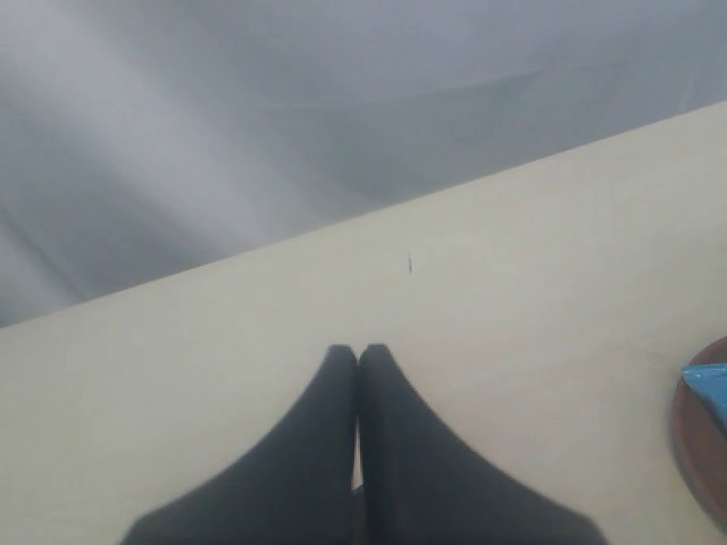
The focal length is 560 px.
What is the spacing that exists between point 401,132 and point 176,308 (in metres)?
0.354

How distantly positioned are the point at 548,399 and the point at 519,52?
1.481ft

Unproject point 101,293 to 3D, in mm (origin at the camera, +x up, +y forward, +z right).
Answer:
(-62, 760, -350)

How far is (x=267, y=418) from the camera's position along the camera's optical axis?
0.410 meters

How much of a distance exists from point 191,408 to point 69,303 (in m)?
0.423

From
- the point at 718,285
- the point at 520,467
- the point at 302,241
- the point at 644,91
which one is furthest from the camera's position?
the point at 644,91

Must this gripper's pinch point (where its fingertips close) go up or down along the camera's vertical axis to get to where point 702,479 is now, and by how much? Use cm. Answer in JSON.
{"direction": "down", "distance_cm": 9.5}

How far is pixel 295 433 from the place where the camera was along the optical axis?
79mm

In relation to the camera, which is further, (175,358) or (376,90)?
(376,90)

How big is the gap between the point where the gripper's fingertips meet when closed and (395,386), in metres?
0.026

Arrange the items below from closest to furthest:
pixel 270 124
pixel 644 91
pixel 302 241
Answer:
pixel 302 241, pixel 270 124, pixel 644 91

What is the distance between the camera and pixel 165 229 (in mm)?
719

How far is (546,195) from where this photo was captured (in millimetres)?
524

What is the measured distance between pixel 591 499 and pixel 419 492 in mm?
316

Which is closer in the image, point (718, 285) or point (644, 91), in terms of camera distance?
point (718, 285)

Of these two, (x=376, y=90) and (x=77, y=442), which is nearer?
(x=77, y=442)

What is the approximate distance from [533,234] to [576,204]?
54mm

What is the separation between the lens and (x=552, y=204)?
0.514 m

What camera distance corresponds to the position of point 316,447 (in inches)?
2.95

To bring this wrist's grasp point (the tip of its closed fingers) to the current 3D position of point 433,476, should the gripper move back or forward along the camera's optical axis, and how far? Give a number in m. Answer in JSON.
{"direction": "back", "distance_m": 0.052}

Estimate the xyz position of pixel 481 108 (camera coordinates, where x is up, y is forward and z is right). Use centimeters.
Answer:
(17.6, 70.8, 15.2)

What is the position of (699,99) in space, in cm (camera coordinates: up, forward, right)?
(20.4, 77.5, 46.4)

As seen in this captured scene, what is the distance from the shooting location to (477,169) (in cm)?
76.7

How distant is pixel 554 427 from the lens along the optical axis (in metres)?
0.361

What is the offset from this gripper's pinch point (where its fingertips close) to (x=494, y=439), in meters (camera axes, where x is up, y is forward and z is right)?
(-0.092, 0.243, 0.085)

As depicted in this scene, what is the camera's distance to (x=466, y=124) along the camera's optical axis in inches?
28.26
